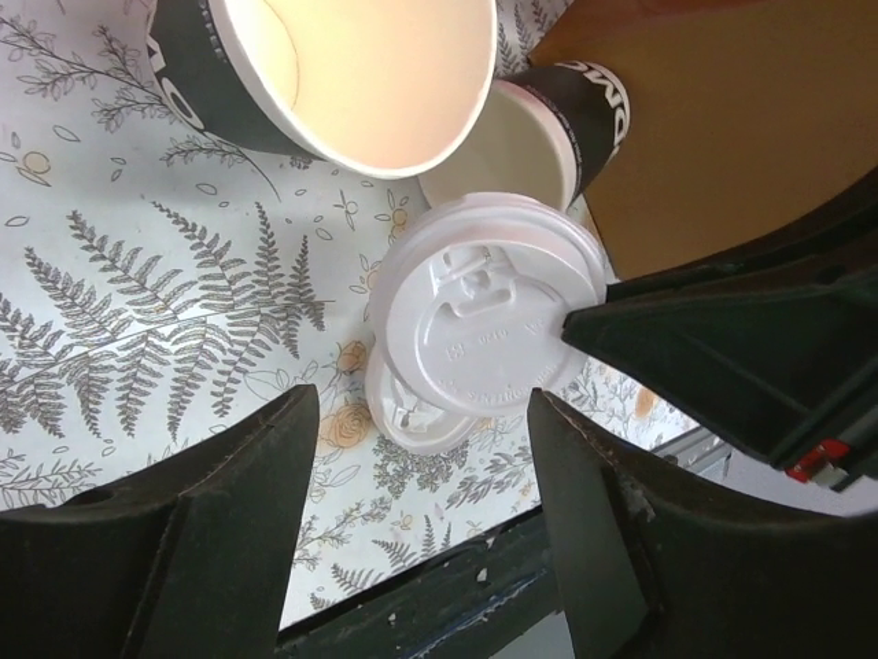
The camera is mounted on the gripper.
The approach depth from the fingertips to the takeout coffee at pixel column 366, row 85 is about 4 inches.
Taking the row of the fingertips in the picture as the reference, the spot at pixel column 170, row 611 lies below it.
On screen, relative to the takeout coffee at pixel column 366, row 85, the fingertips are lower.
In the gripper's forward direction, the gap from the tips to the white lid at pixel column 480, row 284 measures 2 inches.
